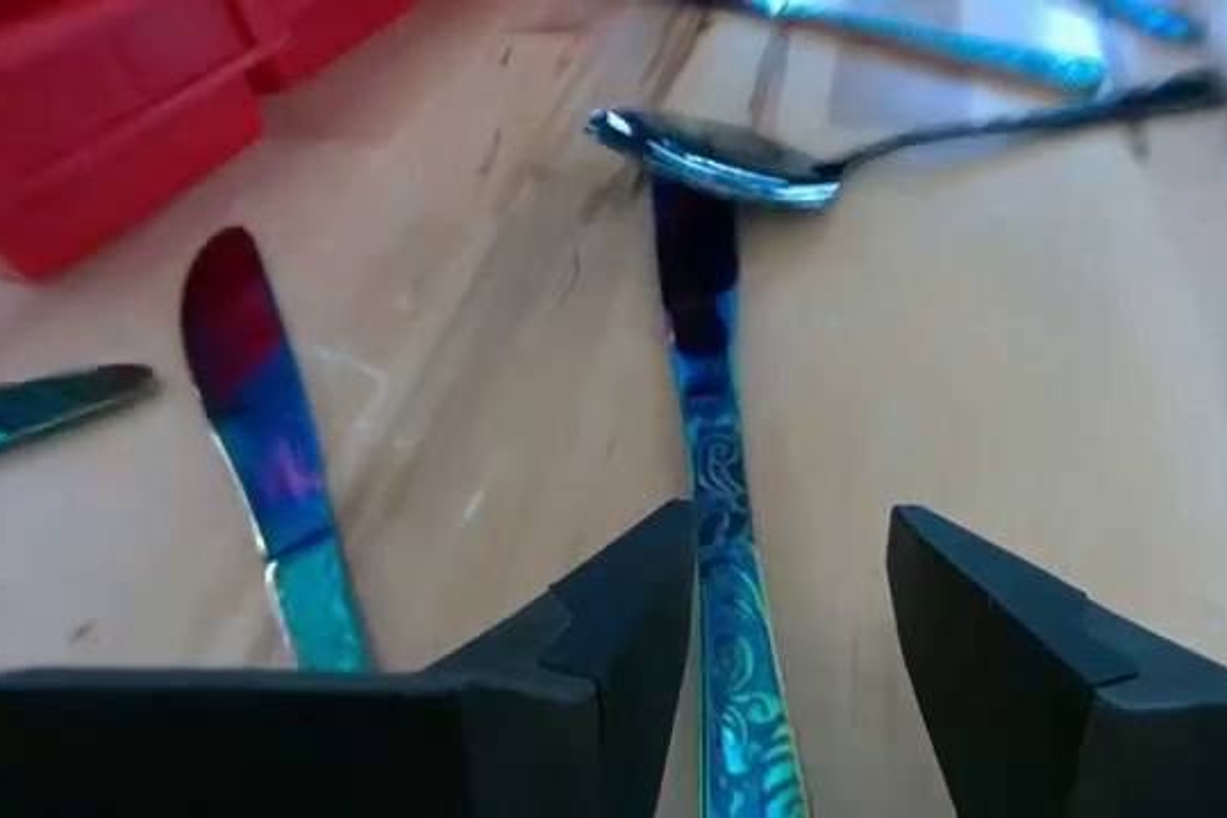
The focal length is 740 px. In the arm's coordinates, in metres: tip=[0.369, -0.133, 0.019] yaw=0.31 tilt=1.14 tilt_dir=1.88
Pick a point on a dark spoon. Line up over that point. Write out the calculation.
Dark spoon: pixel (716, 157)
Spot straight below the gripper: (785, 601)
Gap right in the picture ≈ -0.011 m
Gap up in the picture ≈ 0.103 m
Picture right, in the arm's axes = (cos(yaw), sin(yaw)) = (cos(0.31), sin(0.31)) = (0.952, 0.305)
Picture up, in the arm's axes = (-sin(yaw), cos(yaw)) = (-0.305, 0.952)
Move = gap right × picture right + gap up × picture up = -0.011 × (0.952, 0.305) + 0.103 × (-0.305, 0.952) = (-0.042, 0.095) m
Target = tip + move = (0.369, -0.133) + (-0.042, 0.095) = (0.327, -0.038) m
Length of the move = √((-0.042)² + 0.095²) = 0.104 m
Lined up before moving (within 0.02 m)? 0.104 ≥ 0.02, so no
